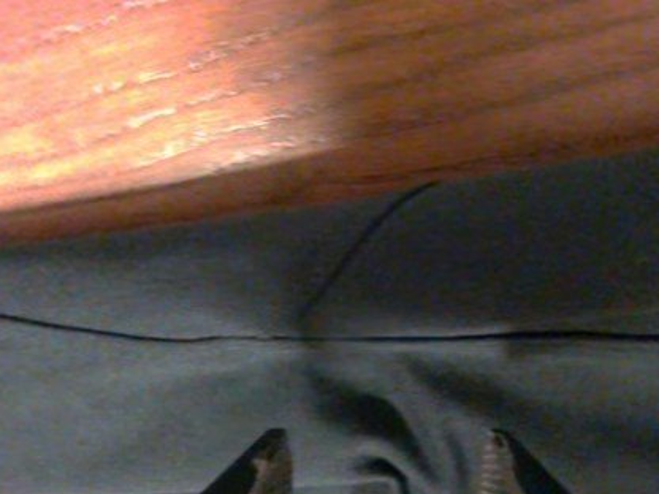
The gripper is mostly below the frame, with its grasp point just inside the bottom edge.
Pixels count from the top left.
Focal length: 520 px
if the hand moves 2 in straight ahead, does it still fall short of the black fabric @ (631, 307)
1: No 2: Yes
1
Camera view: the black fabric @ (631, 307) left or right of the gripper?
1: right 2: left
1
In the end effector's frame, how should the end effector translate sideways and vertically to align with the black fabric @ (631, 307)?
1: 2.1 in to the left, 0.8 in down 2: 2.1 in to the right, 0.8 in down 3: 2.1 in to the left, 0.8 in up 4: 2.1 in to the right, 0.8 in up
4
